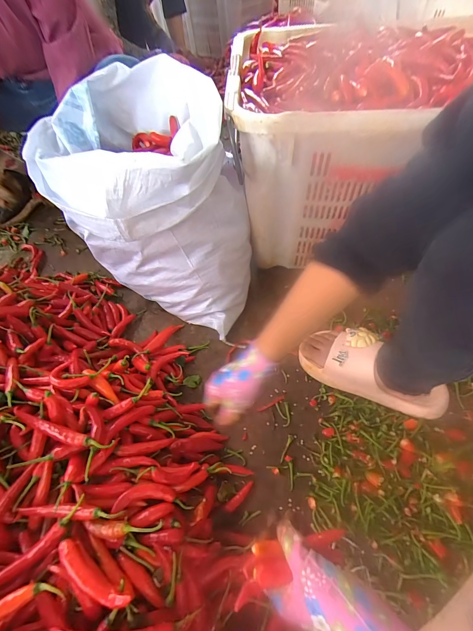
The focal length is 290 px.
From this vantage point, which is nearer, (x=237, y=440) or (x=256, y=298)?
(x=237, y=440)

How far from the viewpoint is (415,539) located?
0.418m

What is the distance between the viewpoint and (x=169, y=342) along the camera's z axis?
62.6 centimetres

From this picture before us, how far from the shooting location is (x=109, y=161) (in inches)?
15.93

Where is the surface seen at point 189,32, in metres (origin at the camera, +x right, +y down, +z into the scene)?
(-0.246, -1.493, 1.523)

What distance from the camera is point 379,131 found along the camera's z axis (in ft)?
1.401

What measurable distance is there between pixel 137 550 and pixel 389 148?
664 millimetres

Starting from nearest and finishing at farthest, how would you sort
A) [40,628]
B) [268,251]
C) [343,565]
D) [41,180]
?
[40,628]
[343,565]
[41,180]
[268,251]

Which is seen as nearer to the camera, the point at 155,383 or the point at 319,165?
the point at 319,165

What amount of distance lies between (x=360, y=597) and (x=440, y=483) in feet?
0.951

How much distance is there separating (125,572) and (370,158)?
67.1 cm

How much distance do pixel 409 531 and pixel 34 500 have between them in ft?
1.729

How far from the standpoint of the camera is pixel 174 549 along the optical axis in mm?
367

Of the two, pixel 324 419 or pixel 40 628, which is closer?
pixel 40 628

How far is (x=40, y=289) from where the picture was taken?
0.654 m

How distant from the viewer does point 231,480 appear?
0.475 meters

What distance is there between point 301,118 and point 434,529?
625 millimetres

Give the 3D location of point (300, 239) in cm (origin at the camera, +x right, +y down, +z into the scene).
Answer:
(14.0, -16.6, 63.0)

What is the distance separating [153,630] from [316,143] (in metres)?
0.655

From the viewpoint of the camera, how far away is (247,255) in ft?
2.121

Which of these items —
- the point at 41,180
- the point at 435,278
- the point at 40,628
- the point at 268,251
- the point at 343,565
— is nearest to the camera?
the point at 435,278

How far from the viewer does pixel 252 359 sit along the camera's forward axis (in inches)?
14.81

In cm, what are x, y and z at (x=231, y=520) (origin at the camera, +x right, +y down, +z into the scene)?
(-0.8, 31.2, 43.8)
